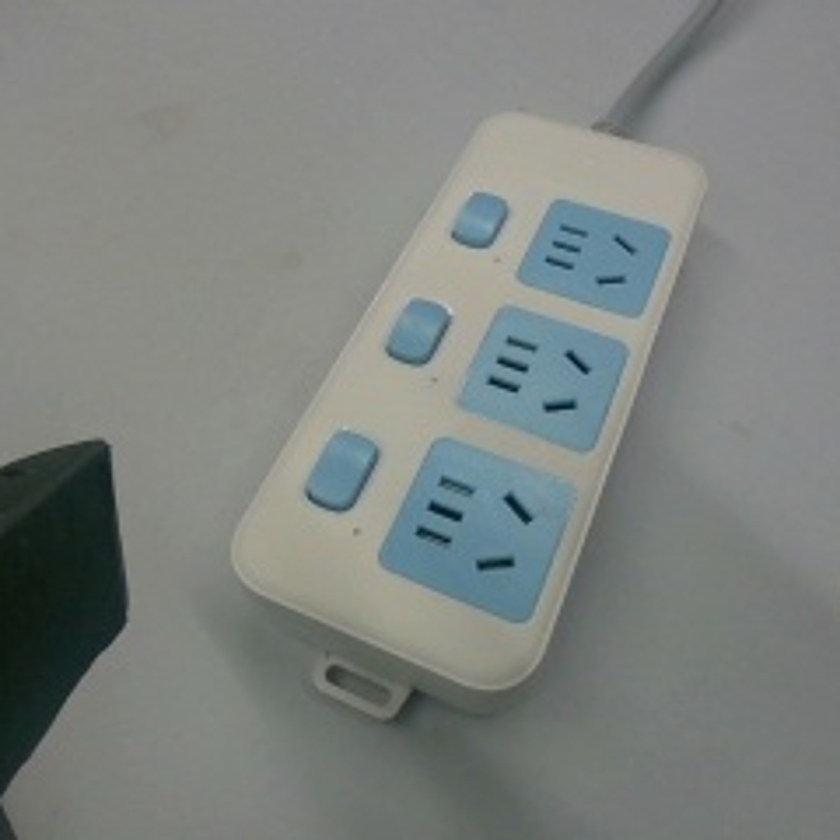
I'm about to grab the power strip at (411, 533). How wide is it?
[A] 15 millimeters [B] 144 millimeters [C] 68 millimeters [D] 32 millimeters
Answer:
[C]
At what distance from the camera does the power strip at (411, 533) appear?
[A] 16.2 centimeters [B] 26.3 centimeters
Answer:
[A]
